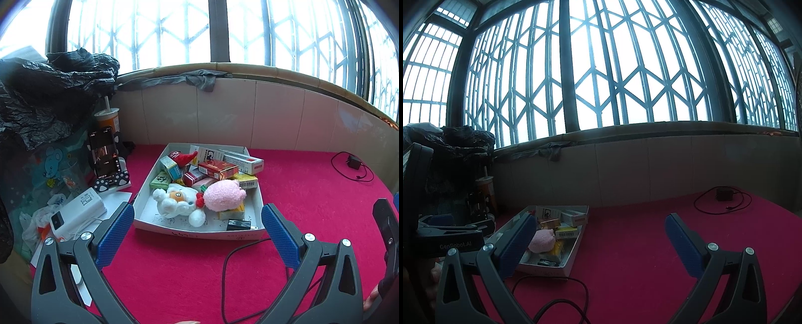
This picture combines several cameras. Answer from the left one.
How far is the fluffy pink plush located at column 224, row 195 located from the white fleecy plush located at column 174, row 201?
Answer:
approx. 0.090 metres
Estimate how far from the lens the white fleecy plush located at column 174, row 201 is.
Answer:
approx. 0.261 metres
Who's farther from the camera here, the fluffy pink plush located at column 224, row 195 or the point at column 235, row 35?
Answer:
the point at column 235, row 35
